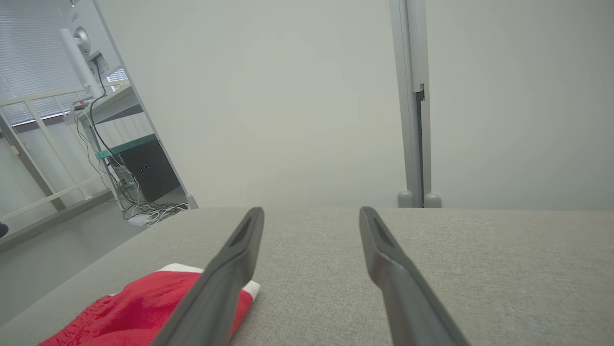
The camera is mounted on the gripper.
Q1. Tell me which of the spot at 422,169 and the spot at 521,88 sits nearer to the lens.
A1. The spot at 521,88 is closer.

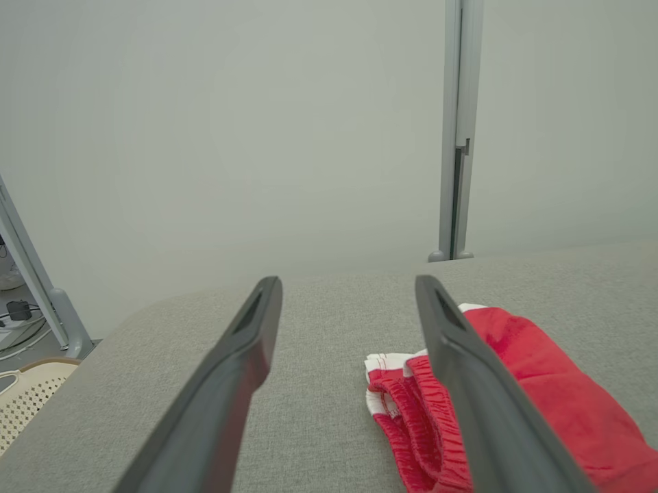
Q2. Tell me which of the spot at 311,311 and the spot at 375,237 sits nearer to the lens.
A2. The spot at 311,311 is closer.

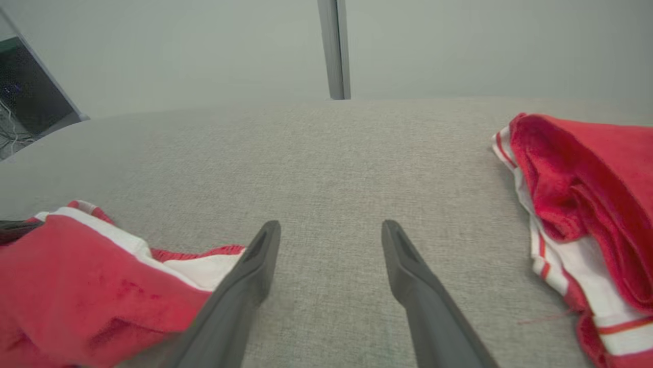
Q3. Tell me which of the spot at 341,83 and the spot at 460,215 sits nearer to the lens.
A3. The spot at 460,215 is closer.

